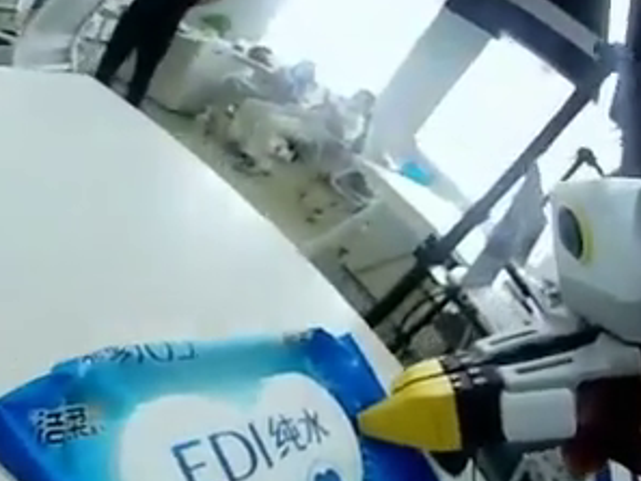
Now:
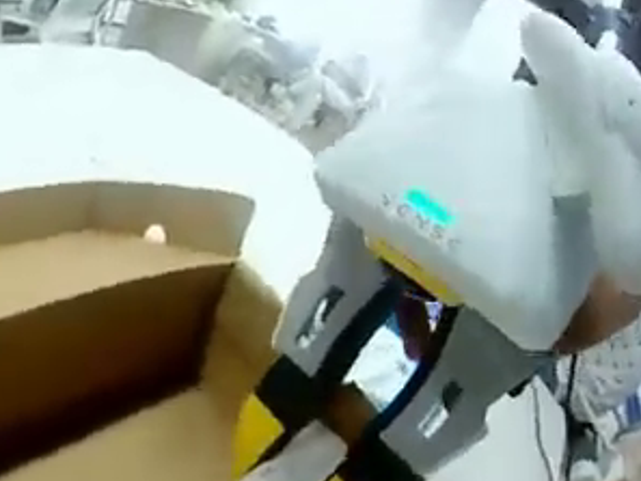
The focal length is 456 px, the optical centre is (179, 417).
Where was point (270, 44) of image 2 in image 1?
[260, 76]
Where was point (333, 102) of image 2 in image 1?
[316, 139]
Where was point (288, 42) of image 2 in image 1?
[277, 75]
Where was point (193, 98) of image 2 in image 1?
[114, 128]
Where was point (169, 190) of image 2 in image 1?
out of view
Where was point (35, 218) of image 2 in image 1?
out of view
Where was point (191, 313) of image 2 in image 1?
out of view
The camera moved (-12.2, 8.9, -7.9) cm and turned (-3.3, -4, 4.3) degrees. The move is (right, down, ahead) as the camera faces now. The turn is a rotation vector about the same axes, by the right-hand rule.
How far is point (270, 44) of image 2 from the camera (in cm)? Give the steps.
Match in image 1: (260, 76)
Lens distortion: too large to triangulate
Estimated depth ≈ 294.7 cm
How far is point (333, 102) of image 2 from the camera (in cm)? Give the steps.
Match in image 1: (316, 139)
Lens distortion: too large to triangulate
Estimated depth ≈ 276.8 cm
